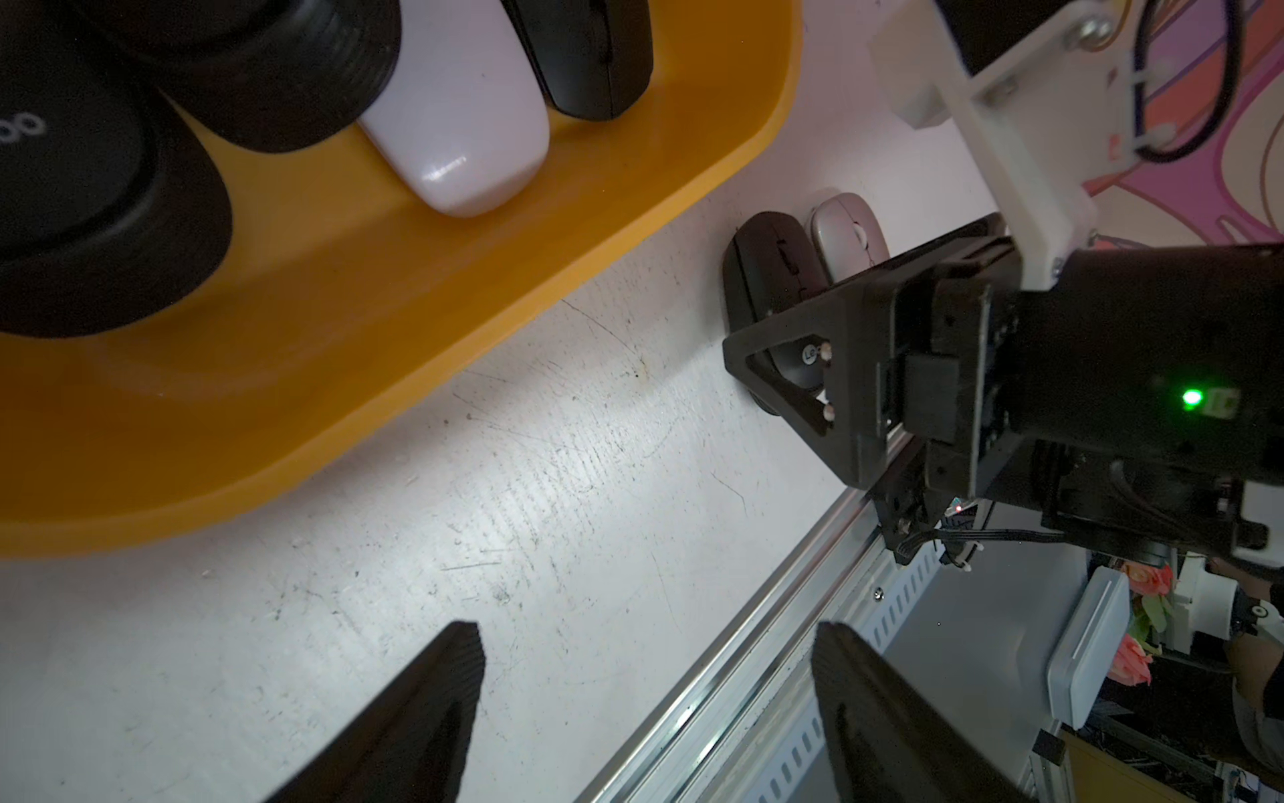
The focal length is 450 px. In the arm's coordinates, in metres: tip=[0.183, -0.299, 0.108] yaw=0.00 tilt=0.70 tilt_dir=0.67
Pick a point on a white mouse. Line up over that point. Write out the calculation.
White mouse: at (457, 121)
Spot straight below the gripper: (507, 520)
Error right in the image ≈ -0.021 m
Error up in the image ≈ 0.124 m
Image right, in the arm's axes = (cos(yaw), sin(yaw)) = (cos(0.00), sin(0.00)) = (1.000, 0.000)
Image up, in the arm's axes = (-sin(yaw), cos(yaw)) = (0.000, 1.000)
Move = error right × image right + error up × image up = -0.021 × (1.000, 0.000) + 0.124 × (0.000, 1.000) = (-0.021, 0.124) m
Goal = tip + move = (0.183, -0.299) + (-0.021, 0.124) = (0.162, -0.175) m
Distance to move = √((-0.021)² + 0.124²) = 0.126 m
Lined up before moving (within 0.02 m)? 0.126 ≥ 0.02, so no
